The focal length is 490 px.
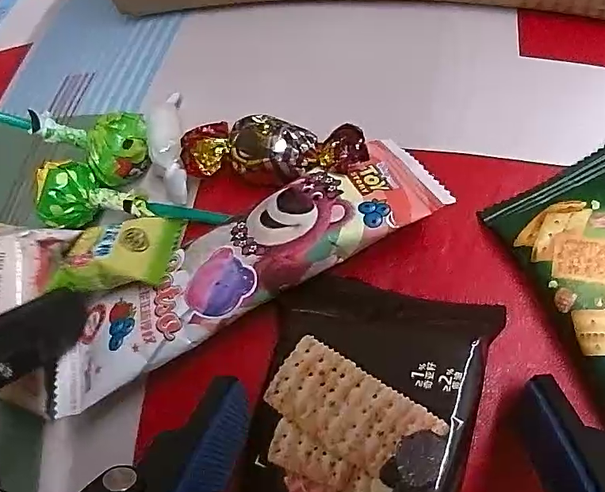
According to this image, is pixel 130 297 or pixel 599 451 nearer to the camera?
pixel 599 451

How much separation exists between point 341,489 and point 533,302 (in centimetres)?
7.0

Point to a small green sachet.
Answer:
(123, 251)

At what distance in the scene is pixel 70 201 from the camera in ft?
0.490

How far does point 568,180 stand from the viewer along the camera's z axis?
0.127 metres

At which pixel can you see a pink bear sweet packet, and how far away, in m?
(259, 275), 0.123 m

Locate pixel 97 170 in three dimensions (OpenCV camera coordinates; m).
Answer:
(-0.070, -0.025, 0.153)

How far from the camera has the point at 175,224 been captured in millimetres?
147

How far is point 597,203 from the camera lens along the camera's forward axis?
0.386 ft

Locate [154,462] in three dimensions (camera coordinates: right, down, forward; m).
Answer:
(-0.030, 0.041, 0.086)

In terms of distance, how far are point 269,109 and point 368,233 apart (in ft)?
0.231

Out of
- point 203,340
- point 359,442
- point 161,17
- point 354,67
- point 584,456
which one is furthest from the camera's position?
point 161,17

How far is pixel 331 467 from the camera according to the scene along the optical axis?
10.3 centimetres

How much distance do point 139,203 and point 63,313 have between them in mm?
43

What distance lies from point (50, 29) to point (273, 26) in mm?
146

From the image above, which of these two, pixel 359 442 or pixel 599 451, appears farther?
pixel 359 442

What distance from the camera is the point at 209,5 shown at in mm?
193

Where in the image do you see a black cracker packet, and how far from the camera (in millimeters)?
(345,482), 101 millimeters

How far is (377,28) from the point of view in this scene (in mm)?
172

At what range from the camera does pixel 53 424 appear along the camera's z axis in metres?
0.140
